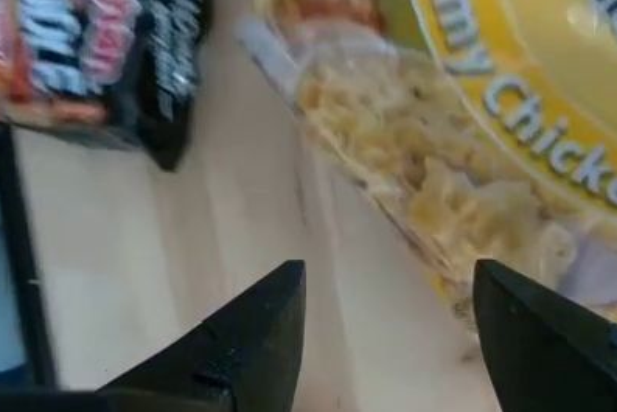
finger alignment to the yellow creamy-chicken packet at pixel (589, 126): Right 3.6 cm; up 3.5 cm.
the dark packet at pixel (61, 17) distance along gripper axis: 8.5 cm.
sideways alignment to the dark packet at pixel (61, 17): Left 10.9 cm.
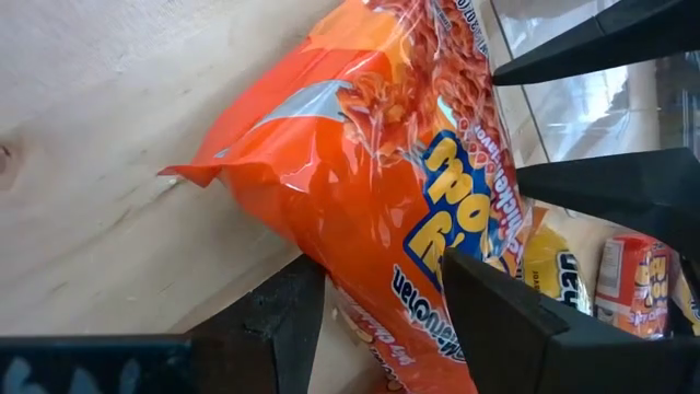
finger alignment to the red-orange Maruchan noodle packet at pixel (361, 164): Left 0.8 cm; up 3.4 cm.
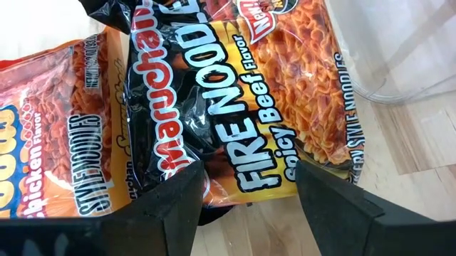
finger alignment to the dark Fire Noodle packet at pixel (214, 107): Left 1.7 cm; up 3.0 cm.
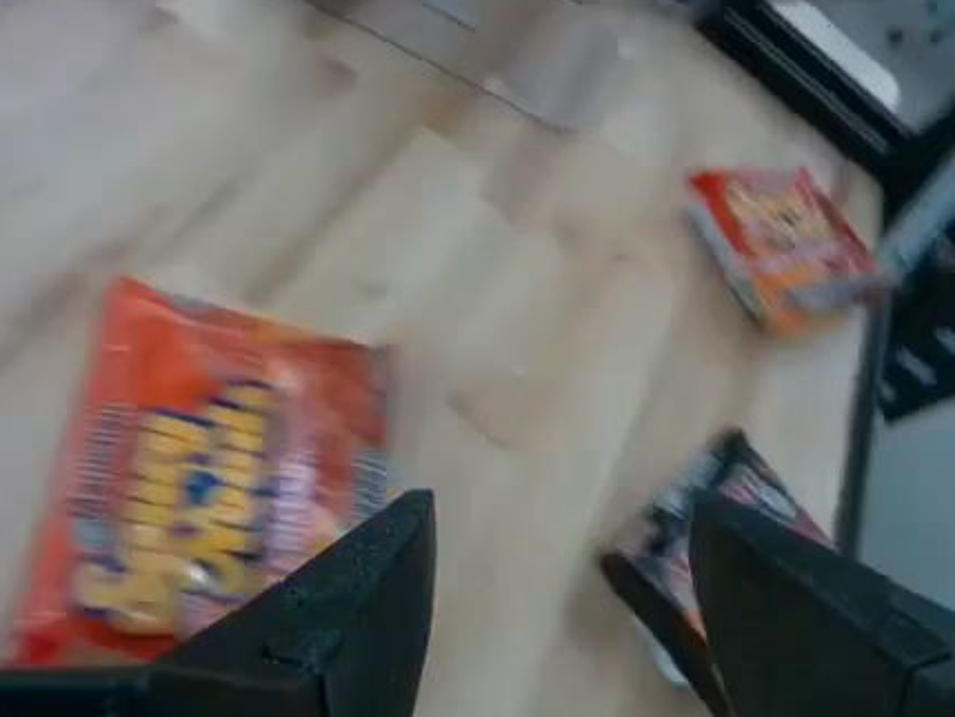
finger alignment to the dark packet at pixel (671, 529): Right 6.8 cm; down 11.4 cm.
